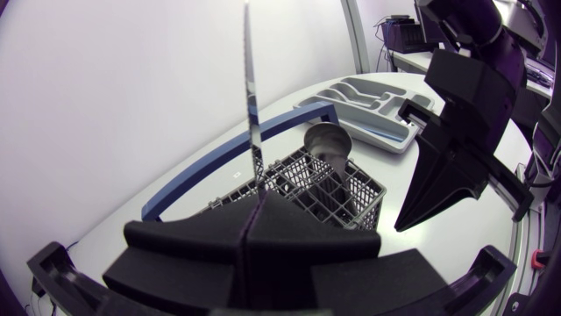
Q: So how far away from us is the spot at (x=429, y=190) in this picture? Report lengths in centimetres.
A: About 11.7 centimetres
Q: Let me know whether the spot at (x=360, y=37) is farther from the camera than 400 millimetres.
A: Yes
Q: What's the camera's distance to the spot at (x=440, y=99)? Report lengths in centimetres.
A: About 47.2 centimetres
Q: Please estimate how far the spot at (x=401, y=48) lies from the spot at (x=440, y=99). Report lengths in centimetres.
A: About 72.8 centimetres
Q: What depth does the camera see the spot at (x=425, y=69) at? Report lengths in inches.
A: About 28.7 inches
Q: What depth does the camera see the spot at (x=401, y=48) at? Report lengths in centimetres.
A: About 96.8 centimetres
